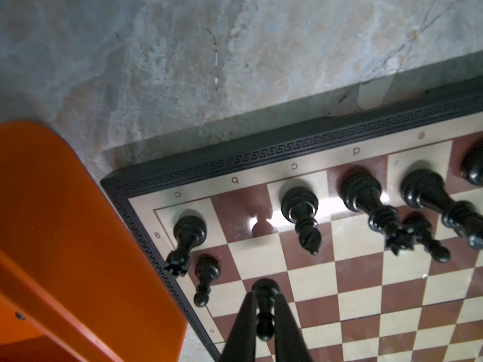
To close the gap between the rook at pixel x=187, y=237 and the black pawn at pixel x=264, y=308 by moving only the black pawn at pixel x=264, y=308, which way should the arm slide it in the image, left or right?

left

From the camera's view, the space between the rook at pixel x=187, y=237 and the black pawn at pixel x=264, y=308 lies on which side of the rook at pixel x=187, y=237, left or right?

right

